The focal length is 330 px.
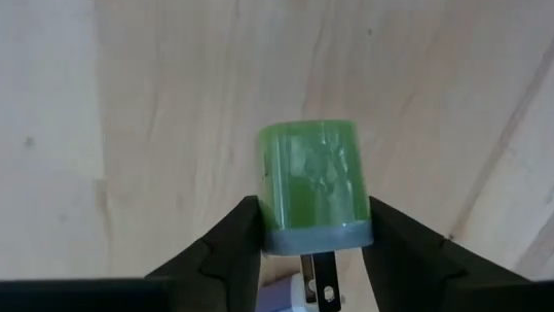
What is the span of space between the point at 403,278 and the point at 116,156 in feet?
0.465

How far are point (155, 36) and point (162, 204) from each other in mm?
87

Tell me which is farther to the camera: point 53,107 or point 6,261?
point 6,261

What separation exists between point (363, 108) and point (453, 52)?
0.041 metres

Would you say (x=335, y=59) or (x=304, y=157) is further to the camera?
(x=335, y=59)

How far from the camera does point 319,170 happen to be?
0.081 meters

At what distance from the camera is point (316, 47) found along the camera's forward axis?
0.435 ft

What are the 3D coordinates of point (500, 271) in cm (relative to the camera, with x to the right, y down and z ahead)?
(4.2, 2.1, 6.2)

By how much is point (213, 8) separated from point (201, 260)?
0.099 metres

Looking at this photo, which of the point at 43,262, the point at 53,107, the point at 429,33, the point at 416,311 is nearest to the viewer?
the point at 416,311

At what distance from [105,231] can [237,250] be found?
151mm

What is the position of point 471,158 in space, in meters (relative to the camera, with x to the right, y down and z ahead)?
(0.091, 0.001, 0.155)

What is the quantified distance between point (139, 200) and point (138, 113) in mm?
51

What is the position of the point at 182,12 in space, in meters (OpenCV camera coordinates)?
(-0.037, -0.056, 0.128)

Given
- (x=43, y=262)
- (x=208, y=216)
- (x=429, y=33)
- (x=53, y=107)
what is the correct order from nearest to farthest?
(x=429, y=33) → (x=53, y=107) → (x=208, y=216) → (x=43, y=262)

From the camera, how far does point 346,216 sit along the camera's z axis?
0.080m

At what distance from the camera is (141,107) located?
14.9cm

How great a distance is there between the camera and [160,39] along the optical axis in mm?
134

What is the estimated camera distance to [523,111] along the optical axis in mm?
142

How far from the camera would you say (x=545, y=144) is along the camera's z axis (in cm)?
15.0

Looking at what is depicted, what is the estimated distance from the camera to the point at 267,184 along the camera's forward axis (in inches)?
3.37

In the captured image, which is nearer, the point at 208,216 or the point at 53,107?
the point at 53,107

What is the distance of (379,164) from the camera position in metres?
0.159
